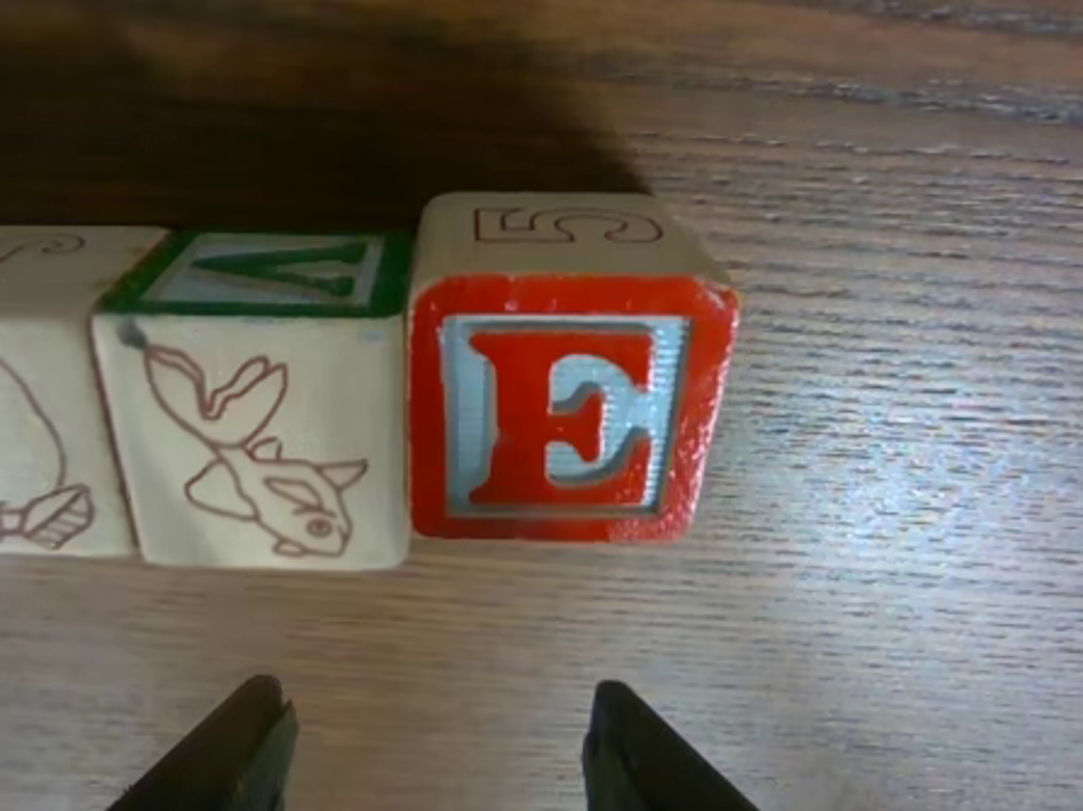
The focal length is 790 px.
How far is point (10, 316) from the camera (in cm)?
7.4
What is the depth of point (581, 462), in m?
0.080
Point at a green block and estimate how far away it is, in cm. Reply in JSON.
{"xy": [214, 273], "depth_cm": 8.3}
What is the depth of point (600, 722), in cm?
8.7
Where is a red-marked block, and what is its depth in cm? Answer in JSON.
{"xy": [571, 321], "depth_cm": 7.3}
